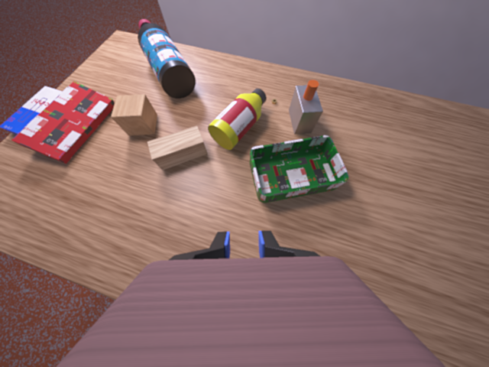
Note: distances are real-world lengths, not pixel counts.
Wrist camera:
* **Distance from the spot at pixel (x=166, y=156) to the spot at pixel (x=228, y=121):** 11.2 cm
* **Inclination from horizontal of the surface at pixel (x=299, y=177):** 0°
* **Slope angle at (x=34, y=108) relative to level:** 0°
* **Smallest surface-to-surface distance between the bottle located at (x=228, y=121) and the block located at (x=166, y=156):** 1.5 cm
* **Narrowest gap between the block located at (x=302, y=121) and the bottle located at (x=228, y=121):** 4.8 cm
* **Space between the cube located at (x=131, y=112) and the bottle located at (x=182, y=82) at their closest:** 3.6 cm
